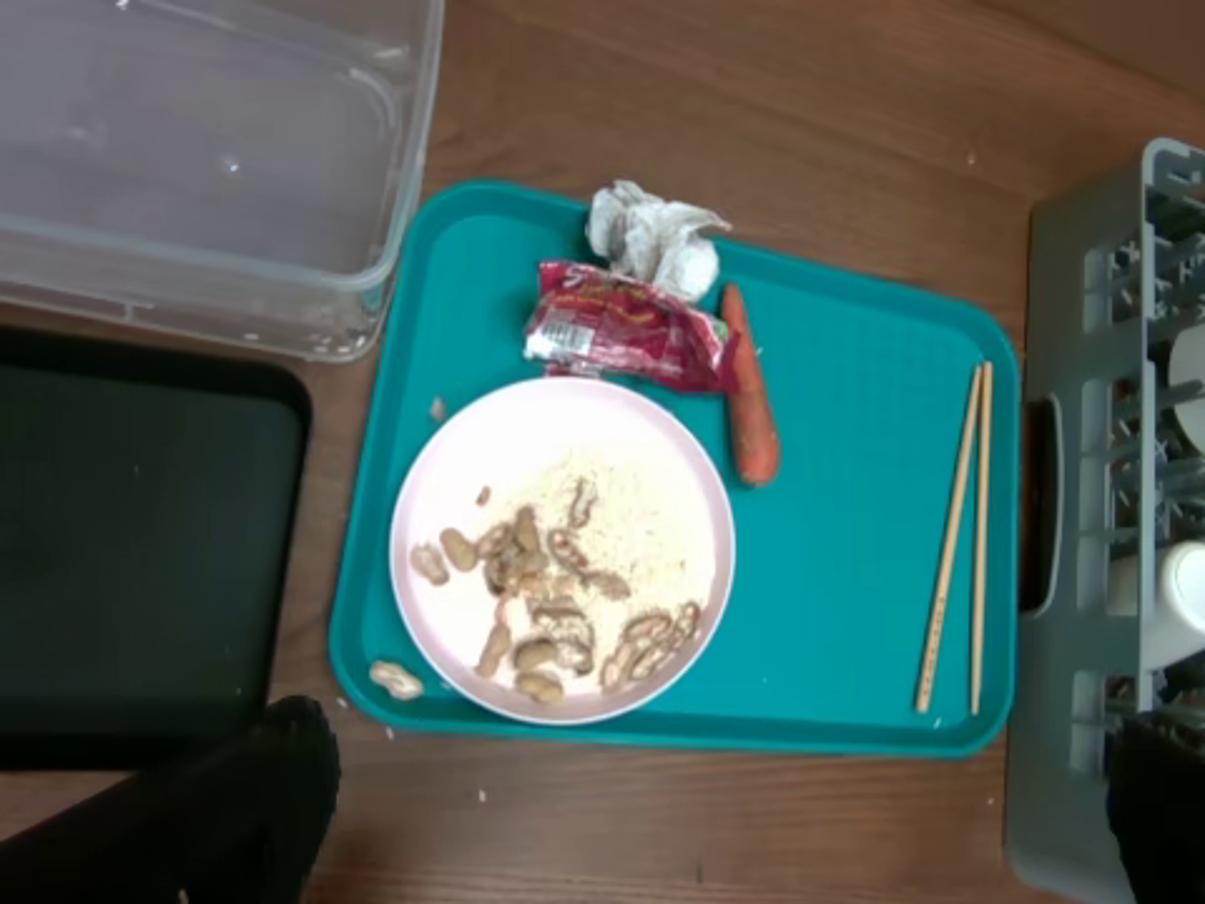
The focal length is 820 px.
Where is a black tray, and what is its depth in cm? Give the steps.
Pixel: (111, 453)
Edge pixels: (115, 345), (115, 767)
Span in pixels = 767 - 345 = 422 px
Real span: about 20.1 cm
Distance = focal length * real span / span in pixels = 820 * 20.1 / 422 = 39.1 cm
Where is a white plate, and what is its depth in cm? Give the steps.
Pixel: (553, 415)
Edge pixels: (439, 673), (684, 428)
Span in pixels = sqrt((684 - 439)^2 + (673 - 428)^2) = 346 px
Real span: about 18.6 cm
Distance = focal length * real span / span in pixels = 820 * 18.6 / 346 = 44.1 cm
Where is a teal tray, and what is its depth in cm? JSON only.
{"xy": [804, 676], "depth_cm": 49.8}
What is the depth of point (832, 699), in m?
0.502
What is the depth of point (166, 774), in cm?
7.1
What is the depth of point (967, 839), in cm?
51.9
